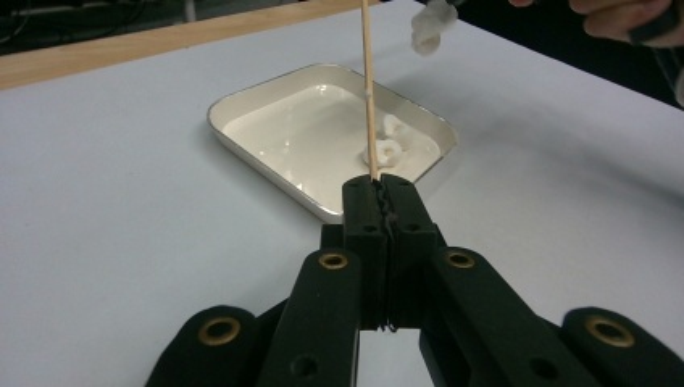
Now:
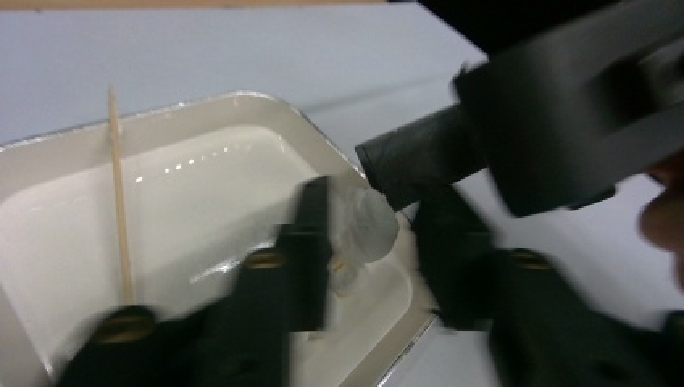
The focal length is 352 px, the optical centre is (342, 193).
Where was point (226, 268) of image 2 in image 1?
[335, 145]
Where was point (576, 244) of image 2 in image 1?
[550, 124]
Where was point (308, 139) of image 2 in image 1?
[359, 84]
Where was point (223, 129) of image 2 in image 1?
[308, 88]
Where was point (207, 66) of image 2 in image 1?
[284, 60]
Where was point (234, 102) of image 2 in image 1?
[312, 70]
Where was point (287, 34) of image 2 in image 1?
[324, 34]
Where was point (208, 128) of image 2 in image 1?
[301, 87]
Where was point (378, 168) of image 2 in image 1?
moved
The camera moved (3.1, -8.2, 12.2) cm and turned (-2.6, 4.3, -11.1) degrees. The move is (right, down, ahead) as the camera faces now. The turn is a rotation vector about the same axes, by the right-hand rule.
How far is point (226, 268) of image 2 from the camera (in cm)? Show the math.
In image 1: (335, 145)
Lens distortion: small
Corrected for the turn = (335, 145) rotated by (2.6, -4.3, 11.1) degrees = (320, 125)
Disparity in y = 125 - 268 = -143 px
Pixels from centre = 125 - 193 = -68 px
Depth = (focal length · move down - pixels from centre · move ahead) / disparity = (352 · (-8.2) - (-68) · 12.2) / (-143) = (-2886.4 - (-829.6)) / (-143) = -2056.8 / (-143) = 14.4 cm
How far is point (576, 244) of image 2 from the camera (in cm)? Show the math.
In image 1: (550, 124)
Lens distortion: small
Corrected for the turn = (550, 124) rotated by (2.6, -4.3, 11.1) degrees = (528, 148)
Disparity in y = 148 - 244 = -96 px
Pixels from centre = 148 - 193 = -45 px
Depth = (focal length · move down - pixels from centre · move ahead) / disparity = (352 · (-8.2) - (-45) · 12.2) / (-96) = (-2886.4 - (-549)) / (-96) = -2337.4 / (-96) = 24.3 cm
